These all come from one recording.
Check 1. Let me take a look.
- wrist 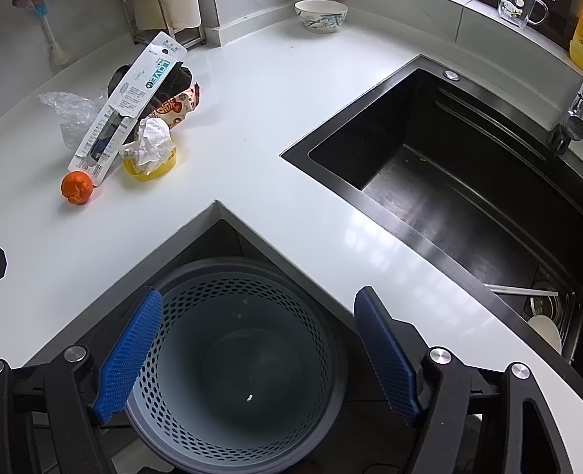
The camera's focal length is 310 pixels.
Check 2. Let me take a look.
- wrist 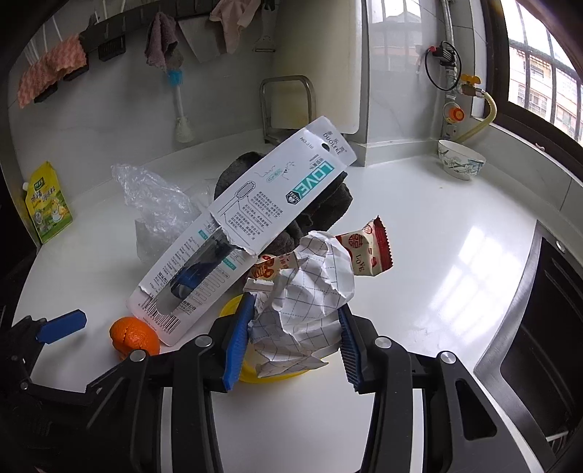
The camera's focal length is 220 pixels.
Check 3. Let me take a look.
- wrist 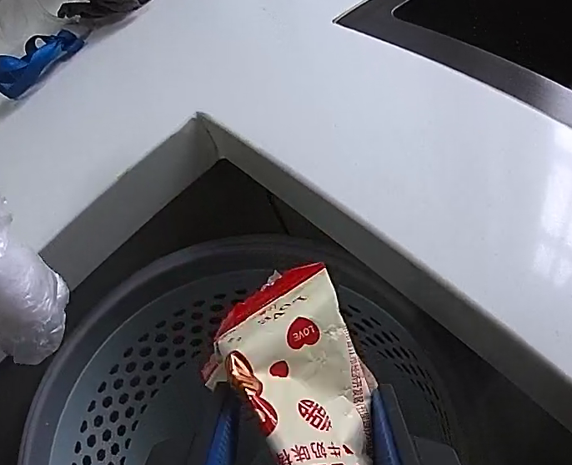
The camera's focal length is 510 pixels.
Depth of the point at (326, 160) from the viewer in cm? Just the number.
21.8

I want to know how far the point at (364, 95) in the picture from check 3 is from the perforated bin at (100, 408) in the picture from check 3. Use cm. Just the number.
25.1

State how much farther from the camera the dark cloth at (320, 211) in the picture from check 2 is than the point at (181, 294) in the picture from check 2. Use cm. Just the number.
8.0

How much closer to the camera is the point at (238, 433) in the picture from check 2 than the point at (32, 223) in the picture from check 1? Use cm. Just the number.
20.7

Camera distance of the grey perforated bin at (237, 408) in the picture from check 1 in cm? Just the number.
49.0

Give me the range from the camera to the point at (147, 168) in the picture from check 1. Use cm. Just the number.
32.3

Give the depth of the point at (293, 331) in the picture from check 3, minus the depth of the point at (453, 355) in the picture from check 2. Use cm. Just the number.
5.2

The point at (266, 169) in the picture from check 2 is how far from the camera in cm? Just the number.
16.5

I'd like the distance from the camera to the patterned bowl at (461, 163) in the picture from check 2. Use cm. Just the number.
32.5

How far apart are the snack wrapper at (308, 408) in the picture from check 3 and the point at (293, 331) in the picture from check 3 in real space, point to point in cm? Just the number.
1.8

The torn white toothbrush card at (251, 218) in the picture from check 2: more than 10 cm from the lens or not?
Yes

